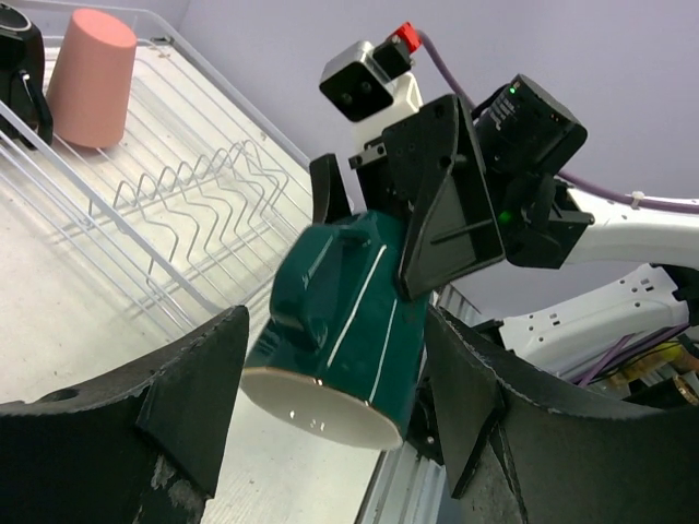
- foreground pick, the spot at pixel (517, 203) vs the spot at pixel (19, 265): The spot at pixel (517, 203).
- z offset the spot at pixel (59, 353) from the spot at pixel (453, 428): 25.9 centimetres.
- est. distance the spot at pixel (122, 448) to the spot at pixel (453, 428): 7.7 centimetres.
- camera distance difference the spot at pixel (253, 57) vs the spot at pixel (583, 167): 11.3 centimetres.
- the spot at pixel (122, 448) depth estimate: 6.8 centimetres.
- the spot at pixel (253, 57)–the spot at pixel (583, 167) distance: 62.0 centimetres.
